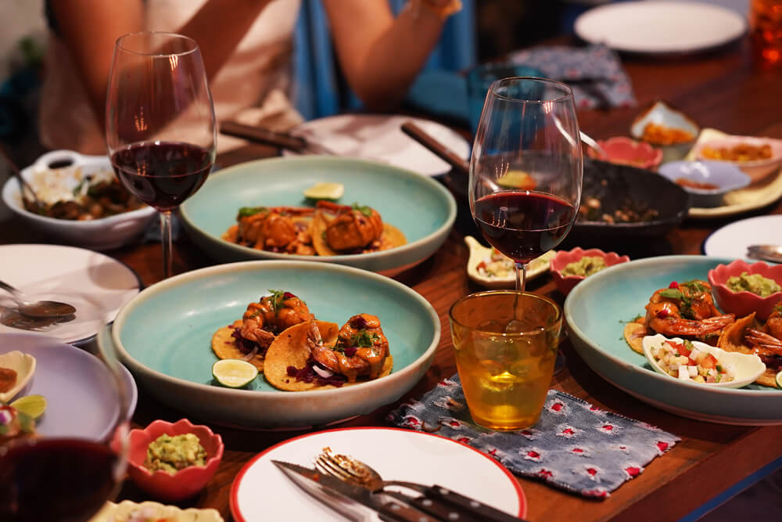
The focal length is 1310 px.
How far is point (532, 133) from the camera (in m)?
0.963
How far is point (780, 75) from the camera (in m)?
1.732
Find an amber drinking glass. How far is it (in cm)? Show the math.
Position in the image: (505, 354)
Edge pixels: (505, 290), (505, 428)
Size in the image = 428 − 290 = 138 px
Real size ≈ 9.7 cm
Distance = focal length × real size ÷ size in the image = 1310 × 9.7 ÷ 138 = 92.1 cm
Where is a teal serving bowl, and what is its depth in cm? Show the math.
Position in the image: (224, 297)
Edge pixels: (98, 342), (438, 335)
Size in the image = √((438 − 98)² + (342 − 335)²) = 340 px
Real size ≈ 26.6 cm
Distance = focal length × real size ÷ size in the image = 1310 × 26.6 ÷ 340 = 102.5 cm
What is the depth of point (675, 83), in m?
1.733
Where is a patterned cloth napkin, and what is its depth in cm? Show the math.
Position in the image: (548, 443)
Edge pixels: (391, 412), (670, 448)
Size in the image = √((670 − 391)² + (448 − 412)²) = 281 px
Real size ≈ 19.8 cm
Distance = focal length × real size ÷ size in the image = 1310 × 19.8 ÷ 281 = 92.3 cm
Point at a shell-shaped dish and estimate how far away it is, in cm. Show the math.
Position in the image: (723, 357)
Edge pixels: (643, 347), (762, 372)
Size in the image = √((762 − 643)² + (372 − 347)²) = 122 px
Real size ≈ 9.0 cm
Distance = focal length × real size ÷ size in the image = 1310 × 9.0 ÷ 122 = 96.6 cm
